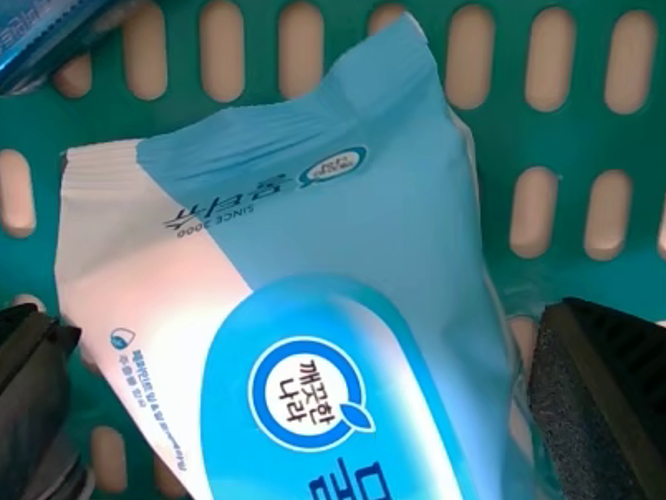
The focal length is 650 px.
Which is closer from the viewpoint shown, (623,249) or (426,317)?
(426,317)

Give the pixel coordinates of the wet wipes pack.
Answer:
(338,375)

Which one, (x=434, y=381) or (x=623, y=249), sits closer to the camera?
(x=434, y=381)

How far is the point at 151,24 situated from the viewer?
0.149 m

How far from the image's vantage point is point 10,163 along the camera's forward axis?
0.521 feet

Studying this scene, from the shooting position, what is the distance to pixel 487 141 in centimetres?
15.0

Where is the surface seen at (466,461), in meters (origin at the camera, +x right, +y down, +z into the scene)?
(0.021, 0.033, 0.101)

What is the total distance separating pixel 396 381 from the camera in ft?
0.326

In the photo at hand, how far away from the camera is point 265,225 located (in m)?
0.105

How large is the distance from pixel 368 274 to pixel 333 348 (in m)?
0.013

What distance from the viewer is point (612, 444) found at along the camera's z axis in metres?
0.082

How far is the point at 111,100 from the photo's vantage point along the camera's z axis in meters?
0.153

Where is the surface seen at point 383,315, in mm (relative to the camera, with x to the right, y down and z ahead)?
(8, 10, 100)

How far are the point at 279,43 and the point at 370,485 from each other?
0.321 ft

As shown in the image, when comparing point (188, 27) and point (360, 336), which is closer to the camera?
point (360, 336)

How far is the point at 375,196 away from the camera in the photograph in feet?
0.347
